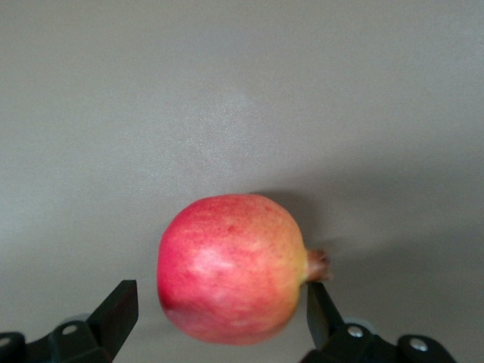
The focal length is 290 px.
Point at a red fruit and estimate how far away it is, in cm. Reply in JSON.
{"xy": [236, 264], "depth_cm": 12.1}
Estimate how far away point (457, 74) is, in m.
0.169
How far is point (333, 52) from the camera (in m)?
0.179
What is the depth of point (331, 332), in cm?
11.2
